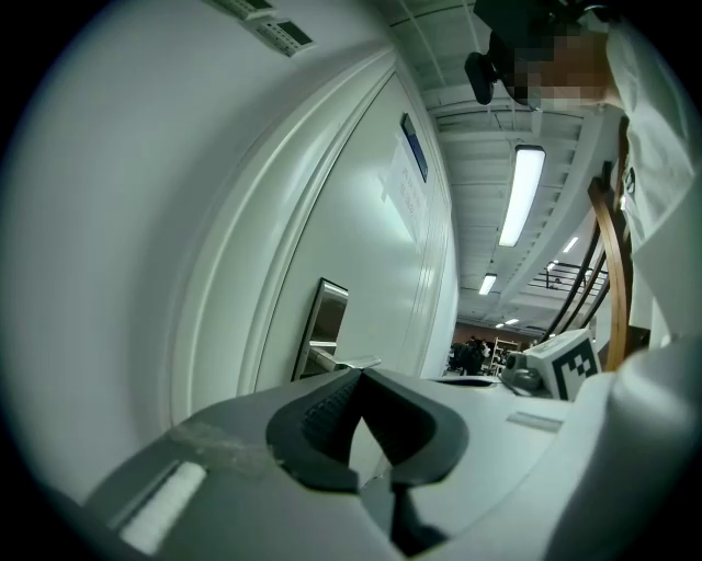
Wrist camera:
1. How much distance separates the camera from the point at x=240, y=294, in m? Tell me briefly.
It's 0.156 m away.
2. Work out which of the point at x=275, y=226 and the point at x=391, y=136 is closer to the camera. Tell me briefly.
Should be the point at x=275, y=226.
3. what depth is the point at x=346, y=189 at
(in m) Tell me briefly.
The point at x=346, y=189 sits about 0.280 m away.
